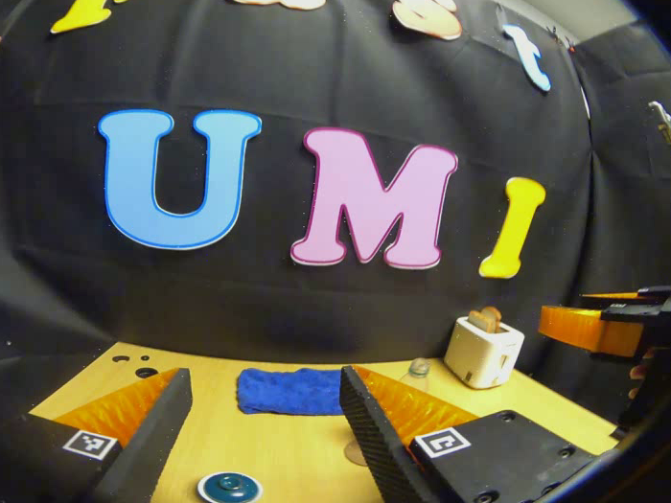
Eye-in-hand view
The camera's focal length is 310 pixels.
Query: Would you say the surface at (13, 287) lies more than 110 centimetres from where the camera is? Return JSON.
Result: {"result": false}
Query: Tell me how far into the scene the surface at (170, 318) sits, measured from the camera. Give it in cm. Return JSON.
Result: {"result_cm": 62.2}
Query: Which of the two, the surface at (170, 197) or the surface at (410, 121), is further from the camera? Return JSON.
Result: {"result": "surface at (410, 121)"}
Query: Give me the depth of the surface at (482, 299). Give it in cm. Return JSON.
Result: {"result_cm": 81.1}
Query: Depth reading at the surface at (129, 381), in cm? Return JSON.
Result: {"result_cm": 50.7}
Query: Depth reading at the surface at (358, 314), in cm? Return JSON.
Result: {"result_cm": 72.4}
